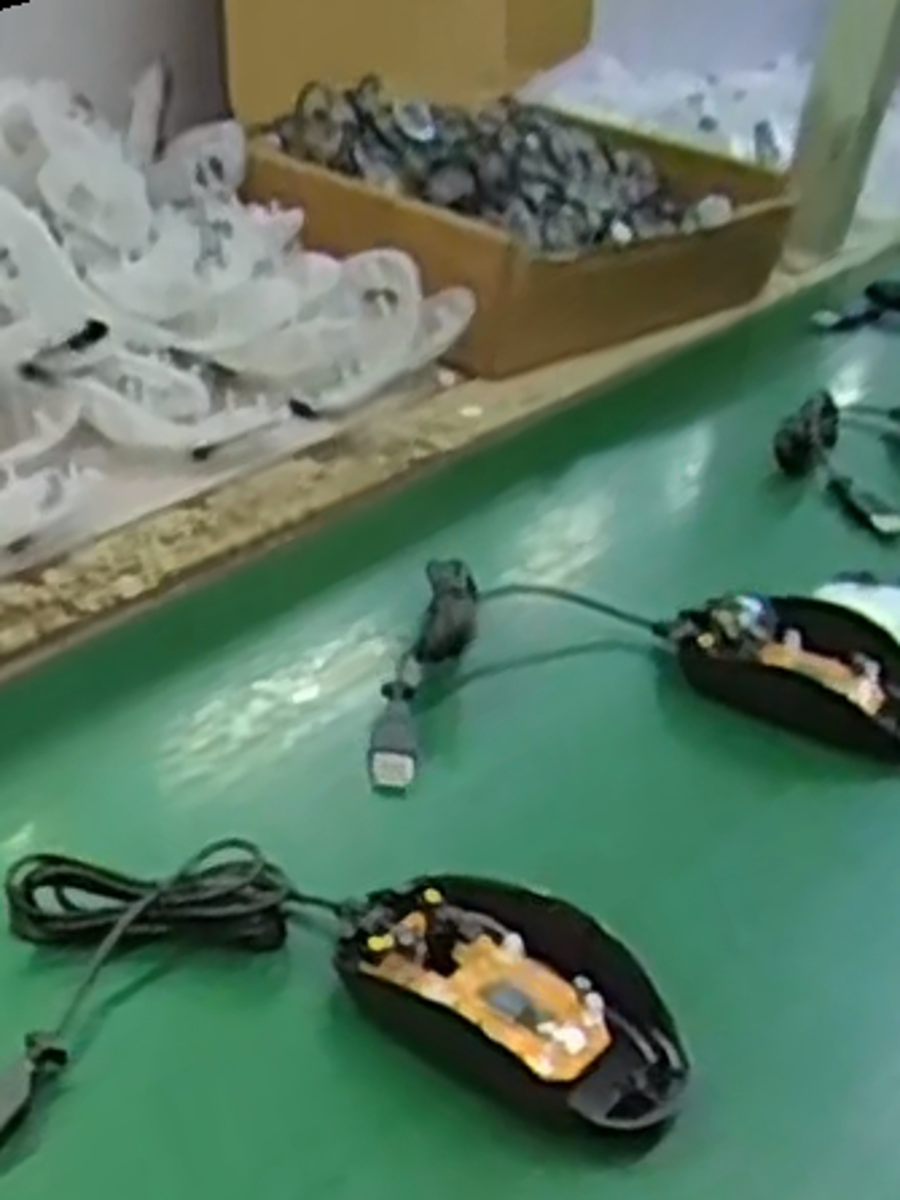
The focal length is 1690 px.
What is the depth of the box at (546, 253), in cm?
94.8
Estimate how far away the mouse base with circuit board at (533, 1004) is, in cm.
48.0
